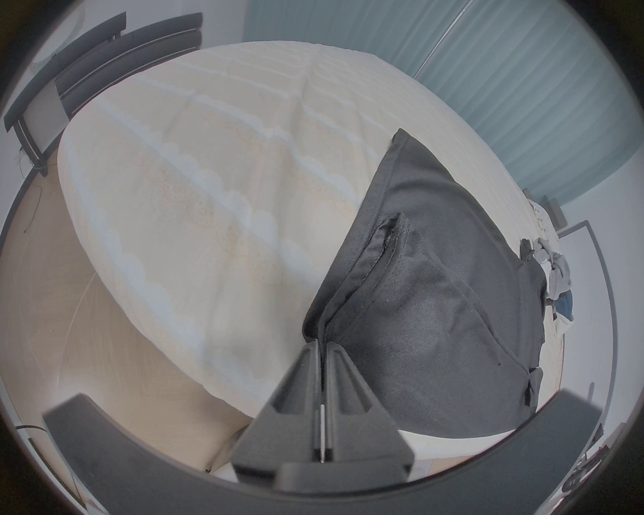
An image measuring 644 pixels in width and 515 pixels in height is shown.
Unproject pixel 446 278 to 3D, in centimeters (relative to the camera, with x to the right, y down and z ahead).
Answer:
(10.9, 1.8, 13.0)

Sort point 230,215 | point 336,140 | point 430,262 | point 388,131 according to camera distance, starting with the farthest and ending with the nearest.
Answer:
point 388,131
point 336,140
point 430,262
point 230,215

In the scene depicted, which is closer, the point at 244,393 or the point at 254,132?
the point at 244,393

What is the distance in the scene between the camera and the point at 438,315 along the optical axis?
0.119 m

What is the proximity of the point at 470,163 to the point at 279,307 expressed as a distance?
511mm

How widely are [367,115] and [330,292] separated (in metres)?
0.258

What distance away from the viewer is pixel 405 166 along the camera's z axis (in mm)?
166

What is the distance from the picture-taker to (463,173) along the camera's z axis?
25.9 cm

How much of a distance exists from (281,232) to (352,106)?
236 millimetres

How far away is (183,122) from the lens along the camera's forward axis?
112mm

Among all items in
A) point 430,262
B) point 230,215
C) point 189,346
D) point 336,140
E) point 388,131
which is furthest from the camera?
point 388,131

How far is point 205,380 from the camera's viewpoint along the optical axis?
7.7 centimetres

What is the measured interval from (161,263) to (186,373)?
0.223 feet

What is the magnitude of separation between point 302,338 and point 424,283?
0.098 m

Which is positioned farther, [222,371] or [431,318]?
[431,318]

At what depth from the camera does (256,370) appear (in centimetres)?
8.3

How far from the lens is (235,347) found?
0.083m

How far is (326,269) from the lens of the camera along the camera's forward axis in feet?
0.367

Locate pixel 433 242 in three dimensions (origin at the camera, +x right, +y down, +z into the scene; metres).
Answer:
(0.104, -0.015, 0.142)

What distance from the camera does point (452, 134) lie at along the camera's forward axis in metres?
0.355

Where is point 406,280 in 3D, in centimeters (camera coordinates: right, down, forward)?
(6.2, 1.6, 11.8)

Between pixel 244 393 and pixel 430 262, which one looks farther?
pixel 430 262
